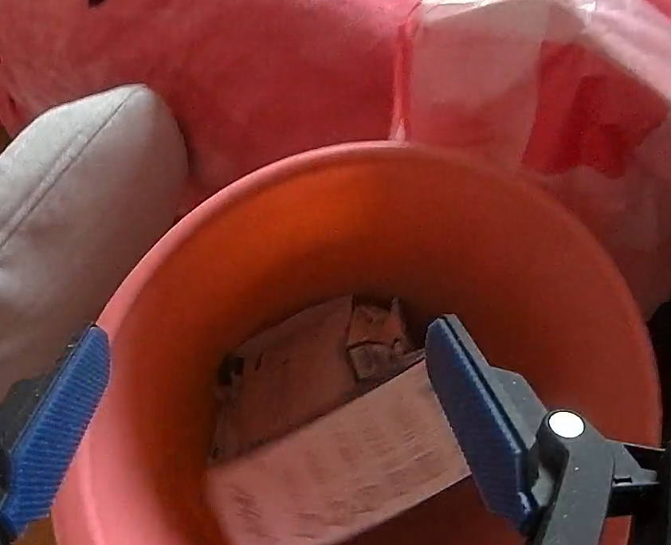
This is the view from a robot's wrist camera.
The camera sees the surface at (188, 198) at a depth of 0.309 meters.
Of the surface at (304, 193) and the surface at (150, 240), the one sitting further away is the surface at (150, 240).
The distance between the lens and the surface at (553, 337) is 0.207 meters.
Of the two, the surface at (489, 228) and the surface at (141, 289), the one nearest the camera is the surface at (141, 289).
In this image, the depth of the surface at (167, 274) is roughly 0.152 meters.
